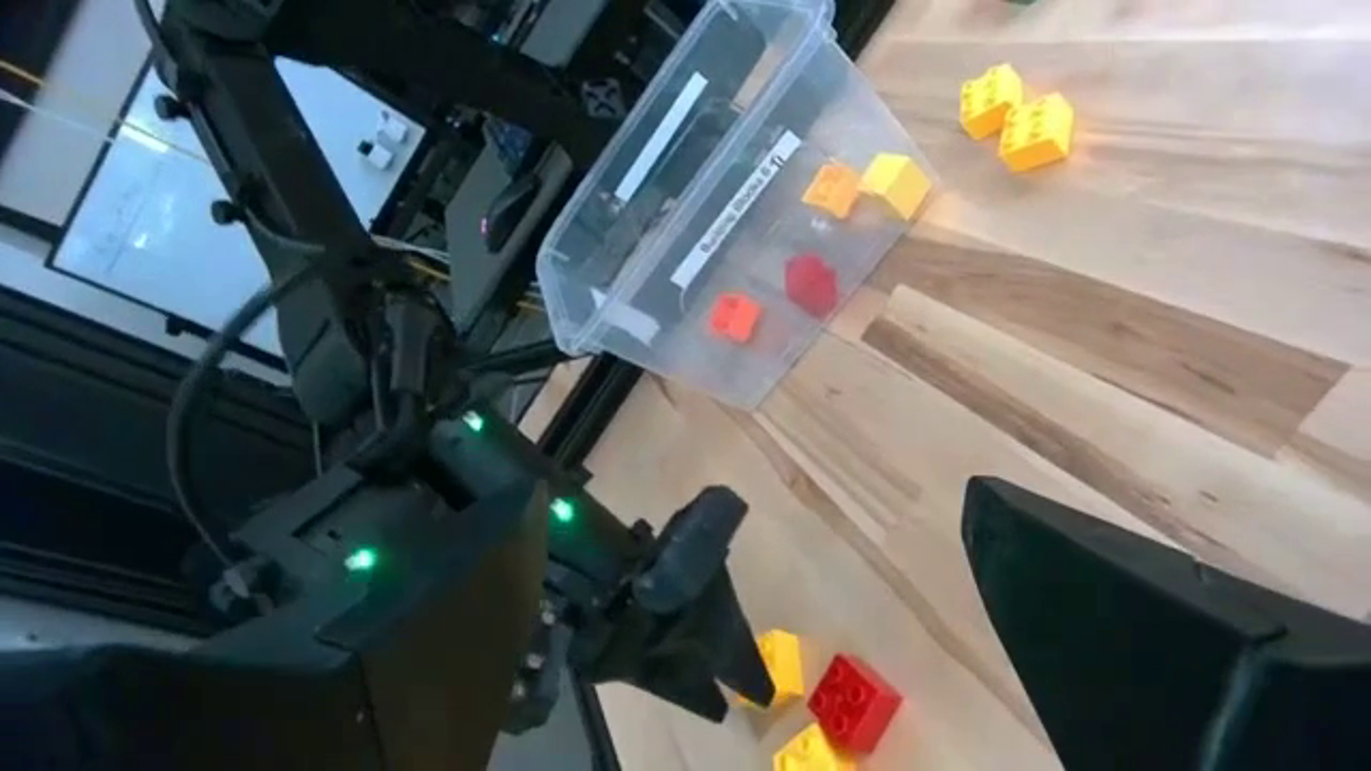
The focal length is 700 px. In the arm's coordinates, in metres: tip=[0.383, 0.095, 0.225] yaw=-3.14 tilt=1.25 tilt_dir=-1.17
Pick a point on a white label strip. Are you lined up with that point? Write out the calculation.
White label strip: pixel (787, 142)
Going straight down, the gripper lands at: (1277, 746)
Offset right in the image ≈ -0.063 m
Offset up in the image ≈ 0.306 m
Image right, in the arm's axes = (cos(yaw), sin(yaw)) = (cos(-3.14), sin(-3.14)) = (-1.000, -0.002)
Image up, in the arm's axes = (-sin(yaw), cos(yaw)) = (0.002, -1.000)
Move = offset right · image right + offset up · image up = -0.063 · (-1.000, -0.002) + 0.306 · (0.002, -1.000) = (0.064, -0.306) m
New position = tip + move = (0.383, 0.095) + (0.064, -0.306) = (0.447, -0.211) m
Distance to move = √(0.064² + (-0.306)²) = 0.313 m
Lined up (within 0.02 m)? 0.313 ≥ 0.02, so no
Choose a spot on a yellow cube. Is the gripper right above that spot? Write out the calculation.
Yellow cube: pixel (1035, 140)
Going straight down, the gripper lands at: (1277, 746)
Offset right in the image ≈ 0.031 m (measured in the arm's xy plane; from this camera angle, the point appears left of the landing spot)
Offset up in the image ≈ 0.298 m
Image right, in the arm's axes = (cos(yaw), sin(yaw)) = (cos(-3.14), sin(-3.14)) = (-1.000, -0.002)
Image up, in the arm's axes = (-sin(yaw), cos(yaw)) = (0.002, -1.000)
Move = offset right · image right + offset up · image up = 0.031 · (-1.000, -0.002) + 0.298 · (0.002, -1.000) = (-0.030, -0.298) m
New position = tip + move = (0.383, 0.095) + (-0.030, -0.298) = (0.353, -0.203) m
Distance to move = √((-0.030)² + (-0.298)²) = 0.300 m
Lined up (within 0.02 m)? 0.300 ≥ 0.02, so no
